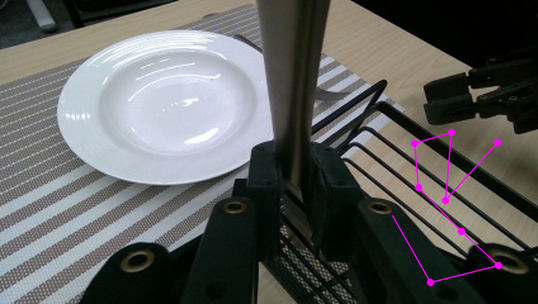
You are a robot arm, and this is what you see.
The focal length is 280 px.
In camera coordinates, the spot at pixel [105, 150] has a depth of 22.8 cm.
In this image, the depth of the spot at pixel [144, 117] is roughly 28.0 cm.
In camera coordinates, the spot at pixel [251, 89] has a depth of 29.8 cm.
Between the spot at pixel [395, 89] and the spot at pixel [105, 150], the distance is 34.3 cm.
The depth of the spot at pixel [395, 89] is 36.5 cm.
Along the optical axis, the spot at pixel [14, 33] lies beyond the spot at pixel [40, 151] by 103.5 cm.
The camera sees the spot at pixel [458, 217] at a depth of 26.1 cm.
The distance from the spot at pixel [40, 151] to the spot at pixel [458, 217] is 39.8 cm.
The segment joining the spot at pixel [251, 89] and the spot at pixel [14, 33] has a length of 161.4 cm.
